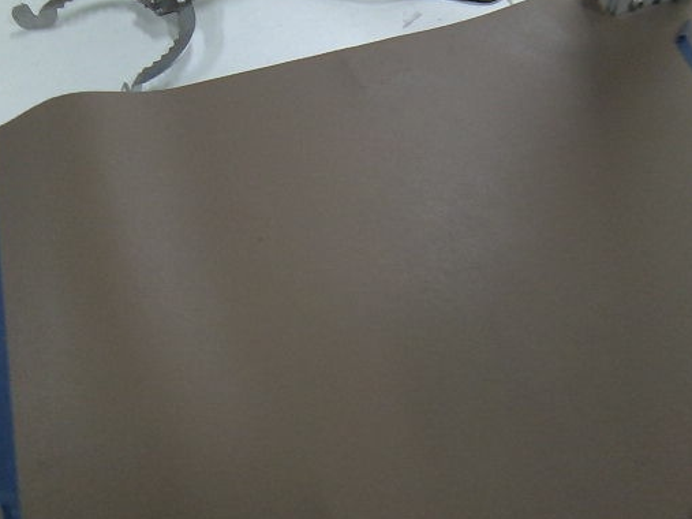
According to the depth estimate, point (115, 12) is 0.566 meters from the camera.
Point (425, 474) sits 0.248 meters from the camera.
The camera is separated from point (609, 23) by 0.393 meters.
